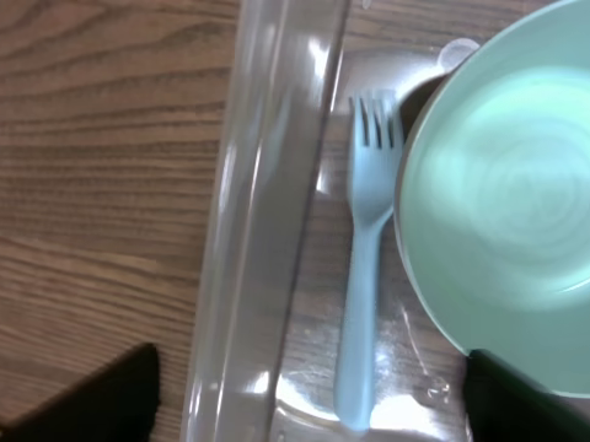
- which of the surface at (x=273, y=41) and the surface at (x=526, y=364) does the camera see from farther away
a) the surface at (x=273, y=41)
b) the surface at (x=526, y=364)
- a)
- Give the depth of the surface at (x=391, y=98) relative to the camera.
a) 4.3 in
b) 2.7 in
c) 11.1 in
d) 6.9 in
- d)
- By what amount is the surface at (x=301, y=172) deeper than the surface at (x=520, y=166)?
a) 1.3 in
b) 2.5 in
- a)
